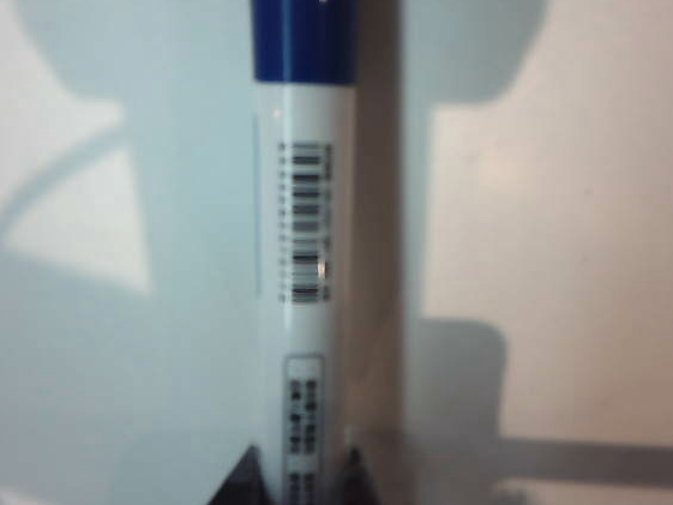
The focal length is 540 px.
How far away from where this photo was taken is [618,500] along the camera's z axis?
116 millimetres

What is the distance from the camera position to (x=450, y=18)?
8.4 centimetres

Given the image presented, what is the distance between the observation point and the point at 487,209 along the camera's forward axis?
95 mm

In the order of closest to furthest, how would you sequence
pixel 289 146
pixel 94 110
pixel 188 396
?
pixel 289 146 → pixel 94 110 → pixel 188 396

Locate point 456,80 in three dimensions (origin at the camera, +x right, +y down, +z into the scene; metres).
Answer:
(0.019, -0.028, 0.087)

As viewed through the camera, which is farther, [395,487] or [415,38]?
[395,487]

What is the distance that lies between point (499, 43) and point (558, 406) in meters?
0.071

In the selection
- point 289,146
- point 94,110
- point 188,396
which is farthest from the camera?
point 188,396

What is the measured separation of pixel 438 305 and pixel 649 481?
0.061 metres

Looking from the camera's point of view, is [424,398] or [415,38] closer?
[415,38]

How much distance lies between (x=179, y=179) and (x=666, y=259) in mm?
88

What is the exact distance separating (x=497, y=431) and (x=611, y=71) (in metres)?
0.073

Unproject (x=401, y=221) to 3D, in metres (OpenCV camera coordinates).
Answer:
(0.012, -0.006, 0.098)

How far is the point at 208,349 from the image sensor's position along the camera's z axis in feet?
0.376

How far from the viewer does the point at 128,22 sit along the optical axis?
0.091 meters

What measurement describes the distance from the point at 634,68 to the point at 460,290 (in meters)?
0.046

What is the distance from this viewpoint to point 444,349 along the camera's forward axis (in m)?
0.107

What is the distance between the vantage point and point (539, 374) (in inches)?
4.21

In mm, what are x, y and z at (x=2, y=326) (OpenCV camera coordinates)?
(-70, 16, 118)

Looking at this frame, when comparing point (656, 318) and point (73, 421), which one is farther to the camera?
point (73, 421)

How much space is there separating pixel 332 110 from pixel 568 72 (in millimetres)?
39

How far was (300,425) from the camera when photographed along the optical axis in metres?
0.081

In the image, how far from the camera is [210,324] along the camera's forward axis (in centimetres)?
11.2
